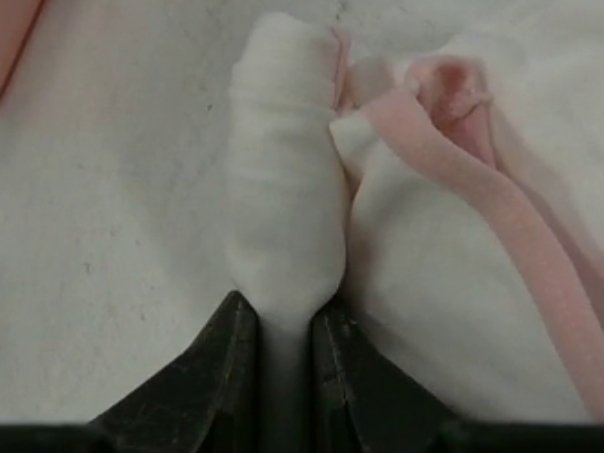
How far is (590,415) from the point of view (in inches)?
4.15

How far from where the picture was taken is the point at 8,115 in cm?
32.3

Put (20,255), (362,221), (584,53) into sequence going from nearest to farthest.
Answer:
(584,53), (362,221), (20,255)

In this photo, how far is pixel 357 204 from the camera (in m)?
0.137

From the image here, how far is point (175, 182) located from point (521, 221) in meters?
0.117

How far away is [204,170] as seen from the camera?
196 millimetres

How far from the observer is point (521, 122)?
4.85 inches

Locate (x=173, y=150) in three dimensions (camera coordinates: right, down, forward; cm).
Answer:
(-3.8, -2.2, 20.9)

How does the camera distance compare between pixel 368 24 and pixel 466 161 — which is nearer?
pixel 466 161

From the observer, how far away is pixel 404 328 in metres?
0.133

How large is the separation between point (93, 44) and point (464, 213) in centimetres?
18.6

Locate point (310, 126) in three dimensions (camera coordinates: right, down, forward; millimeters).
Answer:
(1, -18, 130)

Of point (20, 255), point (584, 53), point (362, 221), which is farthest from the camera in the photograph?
point (20, 255)

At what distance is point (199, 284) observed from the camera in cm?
19.1

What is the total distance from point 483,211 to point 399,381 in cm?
3.8

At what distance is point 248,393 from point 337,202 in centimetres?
3.9

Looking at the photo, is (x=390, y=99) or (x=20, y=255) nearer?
(x=390, y=99)

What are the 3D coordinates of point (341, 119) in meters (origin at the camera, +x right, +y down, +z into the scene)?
(0.007, -0.020, 0.134)

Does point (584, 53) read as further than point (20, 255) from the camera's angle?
No

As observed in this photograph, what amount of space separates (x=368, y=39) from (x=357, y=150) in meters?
0.034

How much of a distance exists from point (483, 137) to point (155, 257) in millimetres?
115

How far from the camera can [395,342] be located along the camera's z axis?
134 mm

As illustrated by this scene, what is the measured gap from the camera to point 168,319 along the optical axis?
0.201m
